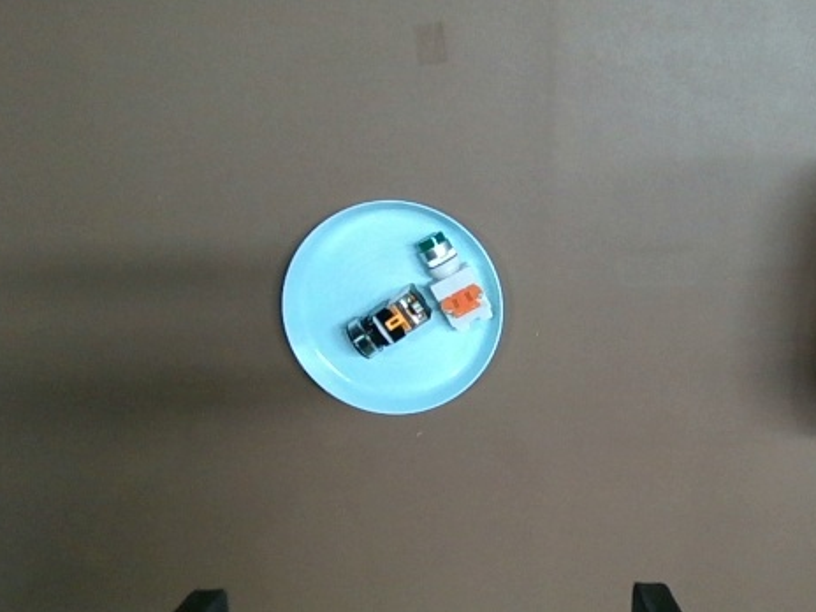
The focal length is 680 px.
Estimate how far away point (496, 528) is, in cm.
65.1
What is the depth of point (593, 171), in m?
0.56
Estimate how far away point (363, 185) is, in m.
0.56
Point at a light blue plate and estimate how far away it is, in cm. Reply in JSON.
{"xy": [357, 257], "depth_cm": 57.1}
